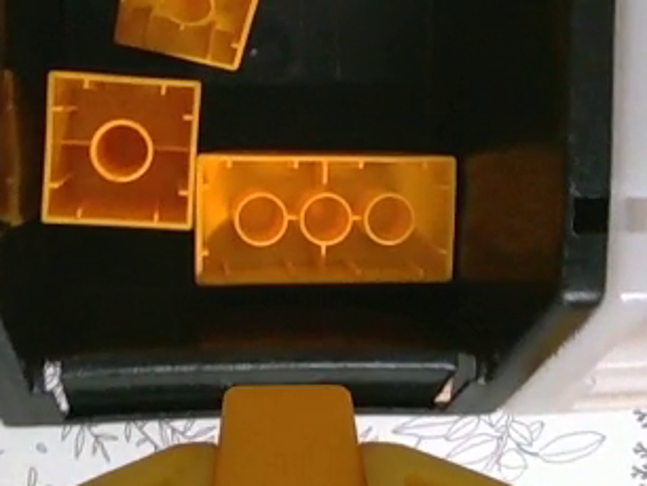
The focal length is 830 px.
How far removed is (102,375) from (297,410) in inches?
3.70

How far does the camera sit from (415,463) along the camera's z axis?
0.087m

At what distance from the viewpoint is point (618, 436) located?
0.834 ft

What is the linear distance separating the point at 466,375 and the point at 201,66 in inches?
3.90

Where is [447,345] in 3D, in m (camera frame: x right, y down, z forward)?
(0.028, 0.023, 0.195)

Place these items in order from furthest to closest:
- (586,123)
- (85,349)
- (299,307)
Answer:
(299,307) → (85,349) → (586,123)

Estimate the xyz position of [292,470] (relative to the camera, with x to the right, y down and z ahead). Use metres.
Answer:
(-0.003, 0.023, 0.085)

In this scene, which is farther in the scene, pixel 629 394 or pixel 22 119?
pixel 629 394

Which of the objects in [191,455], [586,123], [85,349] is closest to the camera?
[191,455]

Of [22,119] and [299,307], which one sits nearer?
[22,119]

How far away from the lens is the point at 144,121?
0.570 ft

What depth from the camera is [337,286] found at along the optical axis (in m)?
0.215

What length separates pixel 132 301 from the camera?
206mm

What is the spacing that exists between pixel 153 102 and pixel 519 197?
0.262 ft

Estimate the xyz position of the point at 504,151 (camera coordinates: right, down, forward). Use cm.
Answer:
(3.9, -2.0, 18.1)

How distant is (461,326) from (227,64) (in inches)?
3.36

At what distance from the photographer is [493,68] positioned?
0.185 metres

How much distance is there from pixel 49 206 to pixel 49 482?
0.302 feet

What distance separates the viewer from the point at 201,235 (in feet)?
0.643

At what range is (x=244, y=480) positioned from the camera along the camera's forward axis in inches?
3.31

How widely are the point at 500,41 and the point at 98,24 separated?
0.099m

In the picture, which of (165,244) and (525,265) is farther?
(165,244)

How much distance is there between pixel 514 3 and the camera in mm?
174
